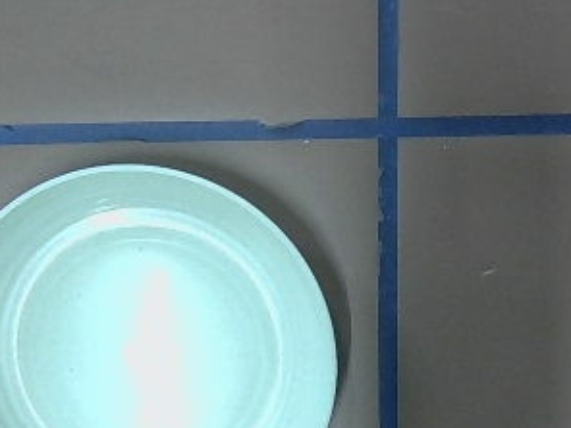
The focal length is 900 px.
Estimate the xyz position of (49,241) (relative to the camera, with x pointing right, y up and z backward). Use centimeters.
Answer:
(-11.6, -1.4, -45.2)

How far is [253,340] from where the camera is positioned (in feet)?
1.493

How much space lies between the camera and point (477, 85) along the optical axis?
0.443 m

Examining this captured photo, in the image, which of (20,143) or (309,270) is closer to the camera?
(309,270)

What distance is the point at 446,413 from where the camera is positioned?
463mm

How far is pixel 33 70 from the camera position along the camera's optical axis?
0.456 meters

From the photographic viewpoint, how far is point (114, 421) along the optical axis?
1.527 feet

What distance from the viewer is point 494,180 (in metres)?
0.448

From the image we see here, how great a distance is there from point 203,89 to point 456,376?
194 millimetres

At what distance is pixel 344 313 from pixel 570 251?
11.8 cm

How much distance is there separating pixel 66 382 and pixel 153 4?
0.637 ft

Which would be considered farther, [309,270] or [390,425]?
[390,425]

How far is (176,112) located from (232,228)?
64 millimetres

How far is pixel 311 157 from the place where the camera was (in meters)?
0.452

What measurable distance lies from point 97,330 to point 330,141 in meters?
0.152

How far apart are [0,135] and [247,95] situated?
0.409ft

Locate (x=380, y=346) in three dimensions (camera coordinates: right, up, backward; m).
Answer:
(0.049, -0.068, -0.461)

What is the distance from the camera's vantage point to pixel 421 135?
0.447 m

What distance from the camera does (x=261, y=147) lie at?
0.453m

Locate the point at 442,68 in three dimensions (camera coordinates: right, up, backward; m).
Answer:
(0.077, 0.071, -0.443)
